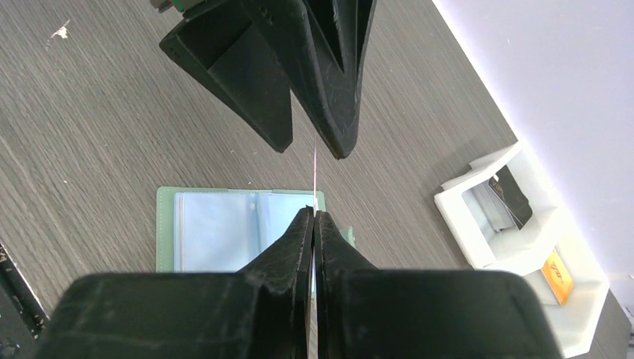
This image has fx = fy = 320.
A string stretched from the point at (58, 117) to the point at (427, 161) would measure 0.41 meters.
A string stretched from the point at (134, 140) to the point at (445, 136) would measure 0.42 meters.
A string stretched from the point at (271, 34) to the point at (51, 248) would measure 0.22 meters.
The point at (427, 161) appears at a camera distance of 0.46 meters.
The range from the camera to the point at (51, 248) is 0.22 meters.
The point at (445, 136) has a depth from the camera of 0.50 meters.
